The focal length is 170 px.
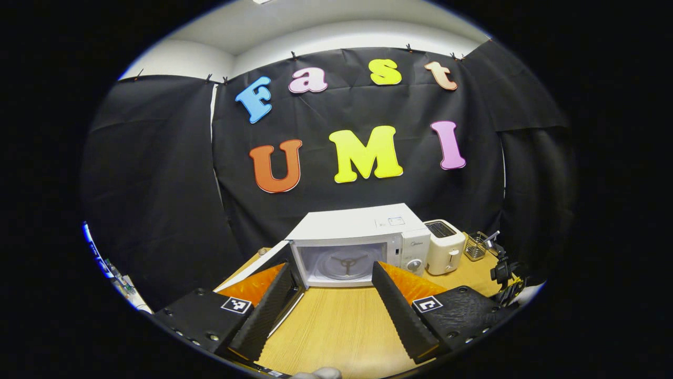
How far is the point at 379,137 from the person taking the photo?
0.78m

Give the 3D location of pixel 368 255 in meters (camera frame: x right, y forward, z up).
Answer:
(0.129, 0.593, -0.270)

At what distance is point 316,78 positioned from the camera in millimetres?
744

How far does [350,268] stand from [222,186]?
2.798 ft

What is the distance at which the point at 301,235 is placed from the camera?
45.3cm

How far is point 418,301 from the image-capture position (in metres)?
0.07

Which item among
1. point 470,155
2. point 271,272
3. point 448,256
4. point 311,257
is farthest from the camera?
point 470,155

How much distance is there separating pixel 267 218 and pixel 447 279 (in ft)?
2.90

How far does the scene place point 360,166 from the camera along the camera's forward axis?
0.80 m

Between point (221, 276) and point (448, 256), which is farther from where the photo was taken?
point (221, 276)

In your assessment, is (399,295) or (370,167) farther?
(370,167)

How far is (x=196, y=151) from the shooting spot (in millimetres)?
683

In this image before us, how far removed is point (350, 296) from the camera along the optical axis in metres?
0.43

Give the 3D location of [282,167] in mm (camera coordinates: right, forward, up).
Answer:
(-268, 826, 147)

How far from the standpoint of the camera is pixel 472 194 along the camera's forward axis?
712 mm

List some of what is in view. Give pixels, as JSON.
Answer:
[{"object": "microwave", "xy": [357, 245]}]

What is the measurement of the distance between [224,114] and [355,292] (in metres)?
1.24

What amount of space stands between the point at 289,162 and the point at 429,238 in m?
0.72
